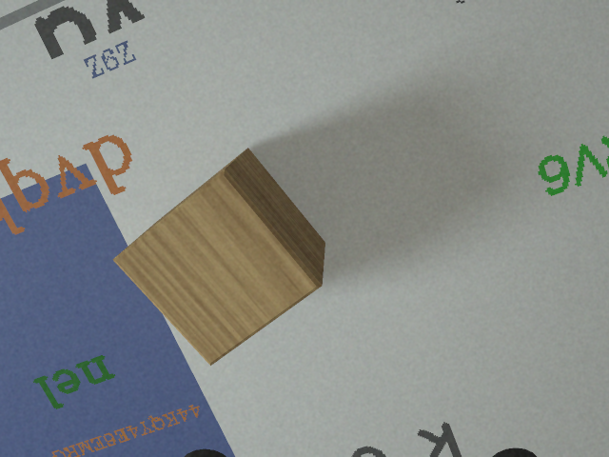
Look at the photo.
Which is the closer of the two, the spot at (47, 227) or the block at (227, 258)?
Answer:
block at (227, 258)
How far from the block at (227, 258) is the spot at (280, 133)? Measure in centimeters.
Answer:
5.9
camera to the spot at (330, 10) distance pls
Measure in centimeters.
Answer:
19.7
